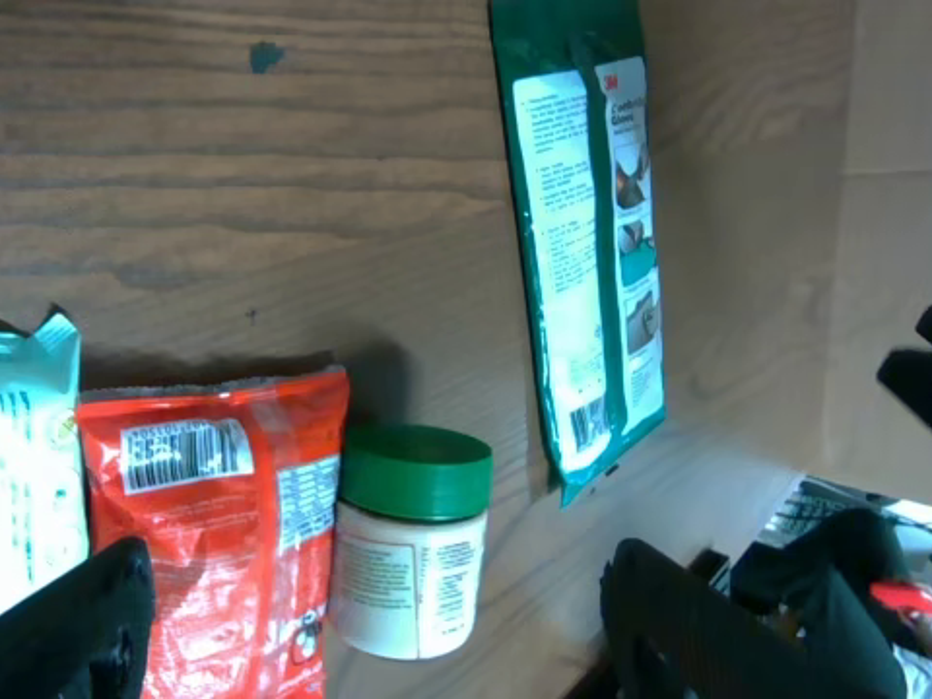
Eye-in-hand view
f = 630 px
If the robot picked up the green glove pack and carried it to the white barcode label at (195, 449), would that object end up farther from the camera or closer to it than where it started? closer
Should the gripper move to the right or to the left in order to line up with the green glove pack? right
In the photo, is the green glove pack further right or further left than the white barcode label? right
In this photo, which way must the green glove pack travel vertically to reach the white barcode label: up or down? down
